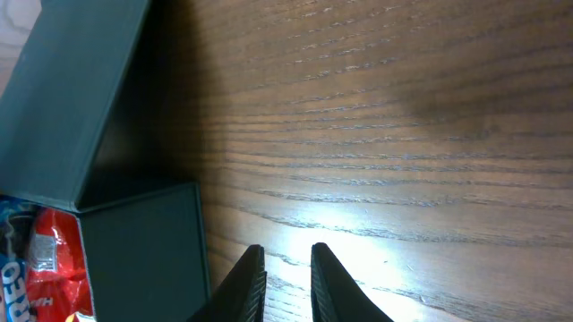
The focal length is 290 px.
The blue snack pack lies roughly 257 mm from the fingertips.
